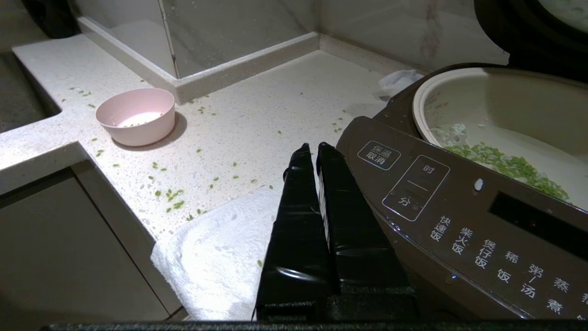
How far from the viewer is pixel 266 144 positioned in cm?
48.6

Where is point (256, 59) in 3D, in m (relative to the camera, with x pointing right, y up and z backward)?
(-0.085, 0.234, -0.641)

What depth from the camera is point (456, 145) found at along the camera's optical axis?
1.209 feet

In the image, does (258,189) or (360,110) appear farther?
(360,110)

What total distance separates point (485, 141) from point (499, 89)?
0.222 ft

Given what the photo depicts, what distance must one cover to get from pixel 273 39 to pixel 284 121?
0.25m

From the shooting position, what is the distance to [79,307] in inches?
26.48

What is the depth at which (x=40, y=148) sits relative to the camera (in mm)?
457

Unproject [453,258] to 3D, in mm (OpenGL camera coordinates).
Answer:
(73, -42, -136)

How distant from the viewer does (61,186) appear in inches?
19.66

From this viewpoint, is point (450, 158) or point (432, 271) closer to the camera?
point (432, 271)

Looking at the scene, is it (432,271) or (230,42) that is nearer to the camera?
(432,271)

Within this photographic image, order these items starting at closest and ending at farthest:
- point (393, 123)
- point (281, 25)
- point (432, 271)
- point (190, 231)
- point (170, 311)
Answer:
point (432, 271), point (393, 123), point (190, 231), point (281, 25), point (170, 311)

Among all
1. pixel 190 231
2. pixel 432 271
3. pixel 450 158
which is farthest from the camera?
pixel 190 231

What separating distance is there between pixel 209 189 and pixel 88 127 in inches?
10.44

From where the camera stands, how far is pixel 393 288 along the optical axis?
0.221 feet

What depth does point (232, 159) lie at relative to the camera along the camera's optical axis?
45.6 cm

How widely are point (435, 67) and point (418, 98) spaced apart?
0.40 meters

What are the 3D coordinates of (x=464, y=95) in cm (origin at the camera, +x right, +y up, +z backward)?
(19.5, 8.3, -33.9)

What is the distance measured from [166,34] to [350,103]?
352 mm

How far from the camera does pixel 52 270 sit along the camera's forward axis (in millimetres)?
574

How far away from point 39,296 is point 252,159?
53.0cm

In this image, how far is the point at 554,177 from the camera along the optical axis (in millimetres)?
333
